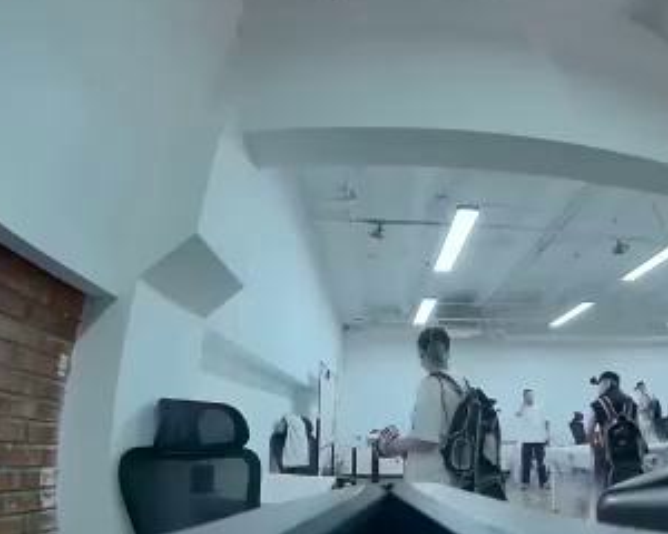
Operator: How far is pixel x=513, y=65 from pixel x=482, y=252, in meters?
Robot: Somewhere around 2.59 meters.
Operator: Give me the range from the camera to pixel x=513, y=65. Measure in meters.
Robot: Somewhere near 1.29 meters.
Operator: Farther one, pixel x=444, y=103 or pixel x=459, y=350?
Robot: It's pixel x=459, y=350.
